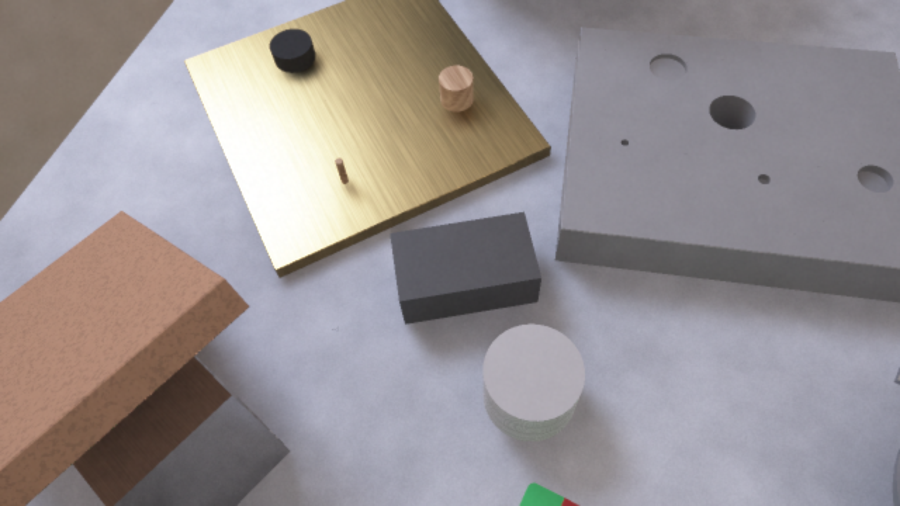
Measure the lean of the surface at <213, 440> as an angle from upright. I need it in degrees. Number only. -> 0
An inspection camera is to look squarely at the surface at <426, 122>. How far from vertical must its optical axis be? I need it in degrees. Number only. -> 0
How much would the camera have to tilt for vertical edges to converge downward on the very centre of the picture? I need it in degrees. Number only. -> 30
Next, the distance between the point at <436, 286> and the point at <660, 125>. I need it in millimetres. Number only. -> 150
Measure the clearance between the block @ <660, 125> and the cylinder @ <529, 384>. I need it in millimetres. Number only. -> 53
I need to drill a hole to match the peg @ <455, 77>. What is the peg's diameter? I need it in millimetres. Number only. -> 20
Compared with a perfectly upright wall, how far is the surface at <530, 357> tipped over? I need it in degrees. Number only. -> 90
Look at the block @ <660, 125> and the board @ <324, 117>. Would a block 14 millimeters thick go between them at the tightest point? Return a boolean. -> False
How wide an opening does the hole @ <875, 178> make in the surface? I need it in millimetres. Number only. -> 17
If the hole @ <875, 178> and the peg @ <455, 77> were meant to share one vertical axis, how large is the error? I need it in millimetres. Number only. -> 225
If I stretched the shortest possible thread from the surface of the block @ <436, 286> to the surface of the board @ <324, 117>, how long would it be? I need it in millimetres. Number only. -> 20
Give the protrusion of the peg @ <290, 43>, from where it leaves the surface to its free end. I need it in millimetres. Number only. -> 12
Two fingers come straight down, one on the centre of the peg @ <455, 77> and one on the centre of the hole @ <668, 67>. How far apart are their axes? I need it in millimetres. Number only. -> 120
